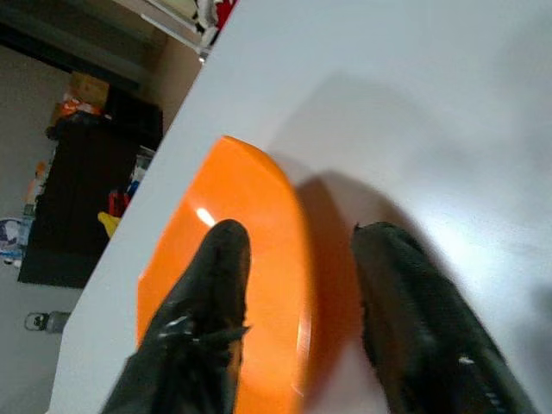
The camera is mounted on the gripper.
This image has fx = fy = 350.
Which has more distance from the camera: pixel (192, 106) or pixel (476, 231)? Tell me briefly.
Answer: Pixel (192, 106), by depth.
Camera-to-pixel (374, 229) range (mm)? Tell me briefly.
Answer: About 94 millimetres.
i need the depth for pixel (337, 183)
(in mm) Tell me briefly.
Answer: Maybe 203 millimetres.
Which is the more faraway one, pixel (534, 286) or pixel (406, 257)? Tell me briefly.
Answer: Pixel (534, 286) is the farther one.
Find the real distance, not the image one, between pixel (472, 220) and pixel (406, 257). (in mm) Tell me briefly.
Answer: Somewhere around 80 millimetres.
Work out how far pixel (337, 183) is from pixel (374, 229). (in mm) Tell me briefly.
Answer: I get 111 millimetres.
